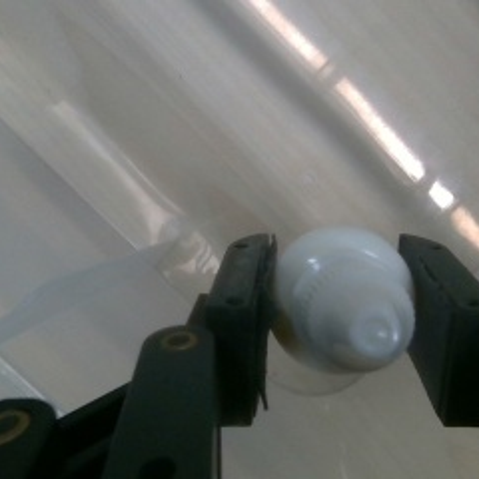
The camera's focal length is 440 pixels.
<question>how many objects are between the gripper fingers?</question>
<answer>There is one object between the fingers.</answer>
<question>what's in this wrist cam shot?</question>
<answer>A black two-finger gripper is holding a rounded white object with a small raised tip, over what looks like a clear plastic container.</answer>
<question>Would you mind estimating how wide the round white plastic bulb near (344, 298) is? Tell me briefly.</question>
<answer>Close to 2.7cm.</answer>
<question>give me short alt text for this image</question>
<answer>Gripper holding a rounded white object</answer>
